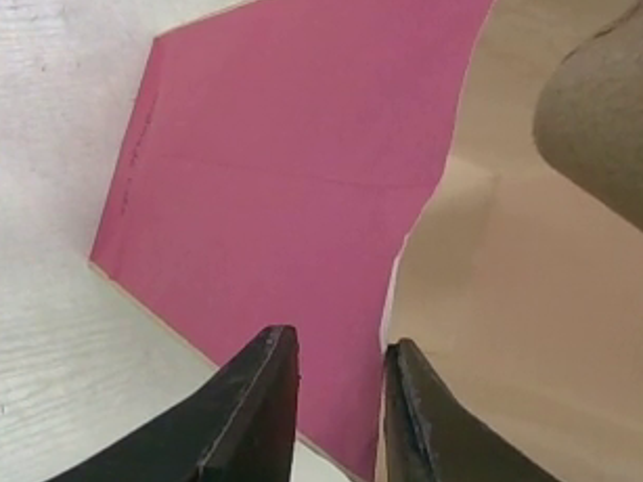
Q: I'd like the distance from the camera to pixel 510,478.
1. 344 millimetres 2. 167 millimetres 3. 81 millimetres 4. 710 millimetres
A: 3. 81 millimetres
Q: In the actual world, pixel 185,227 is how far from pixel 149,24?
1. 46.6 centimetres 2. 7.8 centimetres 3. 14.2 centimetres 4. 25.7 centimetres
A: 3. 14.2 centimetres
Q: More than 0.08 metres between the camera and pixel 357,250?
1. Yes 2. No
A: 1. Yes
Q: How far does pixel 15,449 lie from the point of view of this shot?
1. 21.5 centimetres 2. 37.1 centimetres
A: 2. 37.1 centimetres
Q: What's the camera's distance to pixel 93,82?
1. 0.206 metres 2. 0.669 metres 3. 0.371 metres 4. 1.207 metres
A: 3. 0.371 metres
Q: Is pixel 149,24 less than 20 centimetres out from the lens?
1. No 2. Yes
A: 1. No
